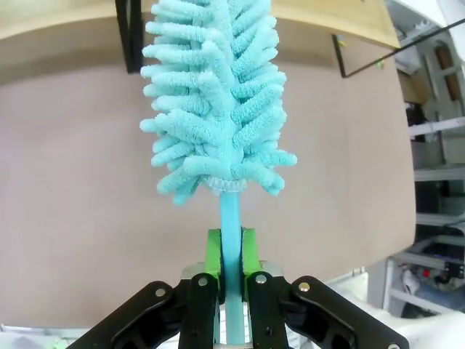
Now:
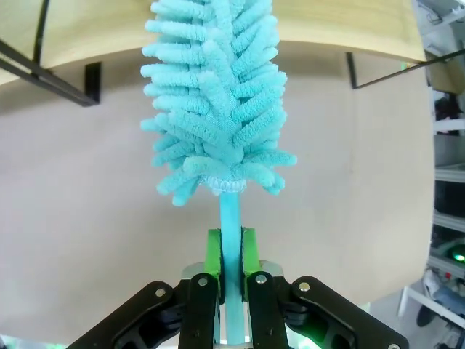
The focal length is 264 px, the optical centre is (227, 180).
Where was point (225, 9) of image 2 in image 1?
moved
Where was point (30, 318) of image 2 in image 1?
[43, 292]
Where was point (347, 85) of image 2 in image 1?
[337, 73]
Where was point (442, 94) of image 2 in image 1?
[408, 105]
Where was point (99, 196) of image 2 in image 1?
[141, 149]
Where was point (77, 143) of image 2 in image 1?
[123, 101]
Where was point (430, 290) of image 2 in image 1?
[410, 289]
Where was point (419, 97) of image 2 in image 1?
[393, 86]
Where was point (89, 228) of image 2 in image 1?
[127, 181]
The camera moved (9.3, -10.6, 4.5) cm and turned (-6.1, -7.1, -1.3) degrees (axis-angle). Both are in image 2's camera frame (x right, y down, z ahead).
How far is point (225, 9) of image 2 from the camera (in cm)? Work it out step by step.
In image 1: it moved, so can't triangulate
Estimated depth ≈ 10.3 cm
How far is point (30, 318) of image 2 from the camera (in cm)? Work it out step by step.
In image 1: (43, 292)
Lens distortion: too large to triangulate
Estimated depth ≈ 31.7 cm
